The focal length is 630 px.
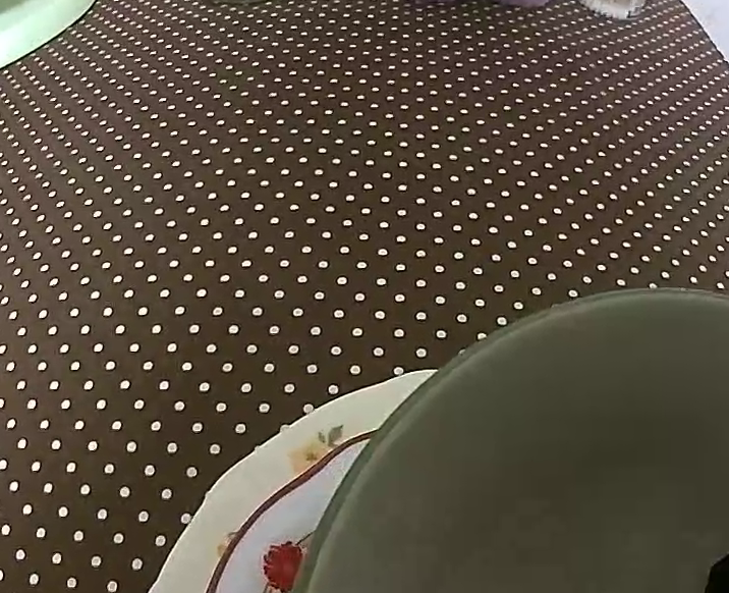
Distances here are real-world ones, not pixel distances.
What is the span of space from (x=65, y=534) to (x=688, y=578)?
7.76 inches

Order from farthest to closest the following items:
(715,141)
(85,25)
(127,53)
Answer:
(85,25)
(127,53)
(715,141)

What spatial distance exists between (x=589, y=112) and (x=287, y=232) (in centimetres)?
19.6

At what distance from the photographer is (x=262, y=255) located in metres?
0.27

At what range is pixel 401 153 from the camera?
31.3 cm

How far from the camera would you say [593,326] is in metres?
0.09

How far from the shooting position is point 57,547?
0.19 meters

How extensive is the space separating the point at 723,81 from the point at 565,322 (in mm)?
426

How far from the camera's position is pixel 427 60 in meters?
0.37

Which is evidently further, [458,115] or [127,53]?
[127,53]

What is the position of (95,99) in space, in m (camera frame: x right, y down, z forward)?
(-0.166, -0.128, 0.350)

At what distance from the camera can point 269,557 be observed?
0.473 ft

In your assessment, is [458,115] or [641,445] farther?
[458,115]

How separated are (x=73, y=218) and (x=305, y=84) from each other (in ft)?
0.49

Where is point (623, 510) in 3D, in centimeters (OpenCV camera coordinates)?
(4.9, 4.0, 10.7)

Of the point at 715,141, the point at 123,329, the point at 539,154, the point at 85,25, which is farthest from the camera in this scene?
the point at 85,25

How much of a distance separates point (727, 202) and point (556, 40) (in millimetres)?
171

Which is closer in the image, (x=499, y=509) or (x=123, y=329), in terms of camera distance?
(x=499, y=509)

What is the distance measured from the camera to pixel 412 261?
10.56 inches

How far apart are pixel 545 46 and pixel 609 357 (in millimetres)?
361

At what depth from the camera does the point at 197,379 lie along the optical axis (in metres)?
0.23

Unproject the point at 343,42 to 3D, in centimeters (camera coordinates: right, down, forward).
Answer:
(-1.8, -16.6, 38.4)

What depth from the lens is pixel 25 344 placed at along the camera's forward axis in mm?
241
